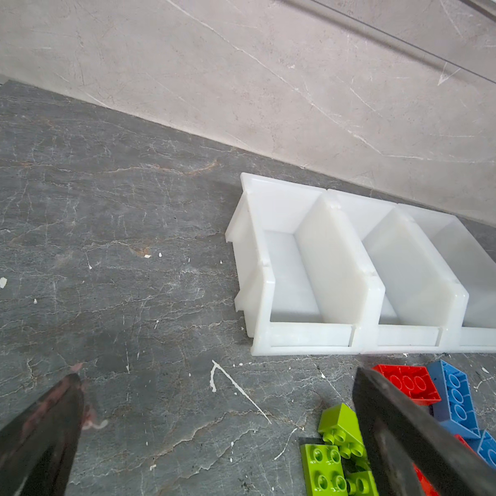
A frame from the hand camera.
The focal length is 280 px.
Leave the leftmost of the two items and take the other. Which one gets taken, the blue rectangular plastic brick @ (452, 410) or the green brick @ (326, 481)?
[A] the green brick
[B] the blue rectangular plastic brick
[B]
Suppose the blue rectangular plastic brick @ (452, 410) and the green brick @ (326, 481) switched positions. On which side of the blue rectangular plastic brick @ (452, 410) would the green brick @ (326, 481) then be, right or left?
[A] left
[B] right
[B]
